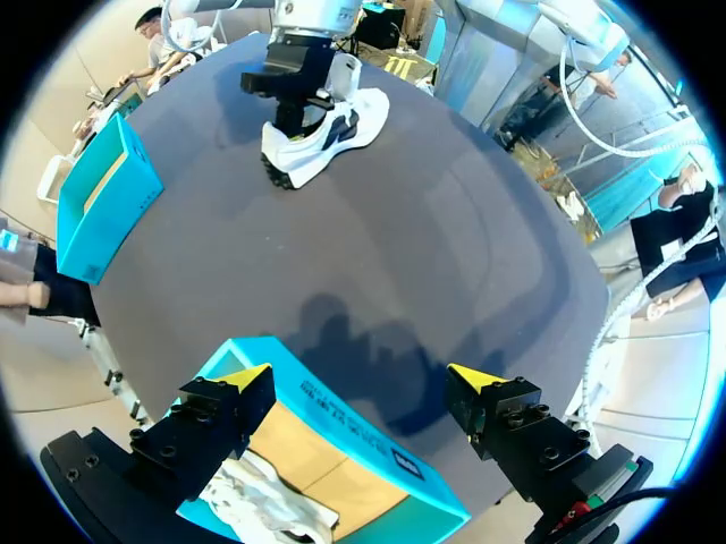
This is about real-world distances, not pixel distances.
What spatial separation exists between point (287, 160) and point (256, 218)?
0.111 meters

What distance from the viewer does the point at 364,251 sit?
37.1cm

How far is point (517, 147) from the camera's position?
1477 millimetres

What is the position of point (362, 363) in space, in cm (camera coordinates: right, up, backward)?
(0.2, -12.6, -33.5)

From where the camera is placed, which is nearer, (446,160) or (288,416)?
(288,416)

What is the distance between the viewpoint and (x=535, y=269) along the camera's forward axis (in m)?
0.396

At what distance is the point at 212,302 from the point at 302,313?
0.154 m

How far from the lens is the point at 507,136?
112.7 centimetres

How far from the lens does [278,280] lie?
0.350 meters

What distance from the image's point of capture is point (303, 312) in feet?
1.127

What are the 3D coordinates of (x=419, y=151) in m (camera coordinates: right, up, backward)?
(0.116, 0.253, -0.425)

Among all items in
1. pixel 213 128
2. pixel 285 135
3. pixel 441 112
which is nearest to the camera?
pixel 285 135

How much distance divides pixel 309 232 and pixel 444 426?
0.387 meters

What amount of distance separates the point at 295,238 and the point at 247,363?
0.224 m

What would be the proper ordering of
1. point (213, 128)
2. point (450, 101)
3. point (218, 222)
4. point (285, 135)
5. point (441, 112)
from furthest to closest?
point (450, 101), point (441, 112), point (213, 128), point (218, 222), point (285, 135)

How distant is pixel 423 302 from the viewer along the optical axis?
36.2 centimetres

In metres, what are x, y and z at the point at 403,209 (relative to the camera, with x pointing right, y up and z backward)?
(0.071, 0.116, -0.393)

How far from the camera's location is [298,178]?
0.365 m

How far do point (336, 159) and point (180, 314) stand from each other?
15.48 inches

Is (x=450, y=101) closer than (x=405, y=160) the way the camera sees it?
No

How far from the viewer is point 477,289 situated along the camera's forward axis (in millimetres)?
374

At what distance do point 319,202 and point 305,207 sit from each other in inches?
0.97
